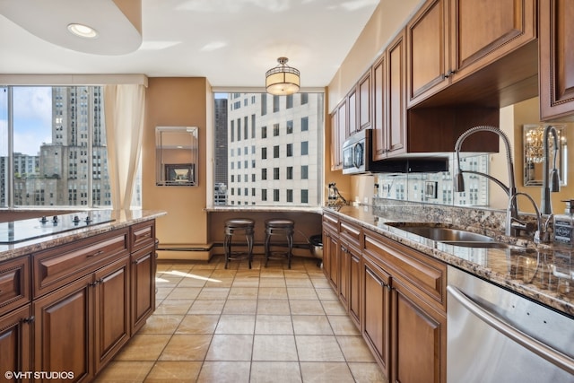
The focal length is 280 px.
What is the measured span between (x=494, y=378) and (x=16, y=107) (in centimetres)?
615

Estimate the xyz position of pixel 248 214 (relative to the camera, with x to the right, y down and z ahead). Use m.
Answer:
(-0.61, 0.37, 4.50)

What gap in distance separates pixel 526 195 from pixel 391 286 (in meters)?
0.77

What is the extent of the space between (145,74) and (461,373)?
15.3 ft

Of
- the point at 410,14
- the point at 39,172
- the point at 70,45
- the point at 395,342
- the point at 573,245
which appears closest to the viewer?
the point at 573,245

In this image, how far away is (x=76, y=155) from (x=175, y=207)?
5.91 ft

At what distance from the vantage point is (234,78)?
13.6ft

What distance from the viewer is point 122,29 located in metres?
2.12

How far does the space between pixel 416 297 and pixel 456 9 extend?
4.67ft

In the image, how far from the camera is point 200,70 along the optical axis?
3910 mm

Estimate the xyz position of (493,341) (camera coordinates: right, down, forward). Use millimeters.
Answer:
(591, 428, 808)

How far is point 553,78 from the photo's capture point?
941 millimetres

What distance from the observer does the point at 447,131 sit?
1.95 metres

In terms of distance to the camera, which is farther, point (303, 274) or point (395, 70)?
point (303, 274)

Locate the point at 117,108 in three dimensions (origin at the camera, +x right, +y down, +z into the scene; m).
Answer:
(-2.47, -1.21, 4.10)

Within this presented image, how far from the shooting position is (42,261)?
3.90 ft

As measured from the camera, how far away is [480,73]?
1.31 m

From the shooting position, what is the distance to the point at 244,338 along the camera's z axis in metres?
2.12

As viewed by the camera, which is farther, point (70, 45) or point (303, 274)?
point (303, 274)

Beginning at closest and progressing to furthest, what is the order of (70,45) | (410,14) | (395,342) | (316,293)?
(395,342)
(410,14)
(70,45)
(316,293)

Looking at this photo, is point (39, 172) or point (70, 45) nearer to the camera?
point (70, 45)

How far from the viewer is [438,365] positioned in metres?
1.09

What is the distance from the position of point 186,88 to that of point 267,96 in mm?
1242
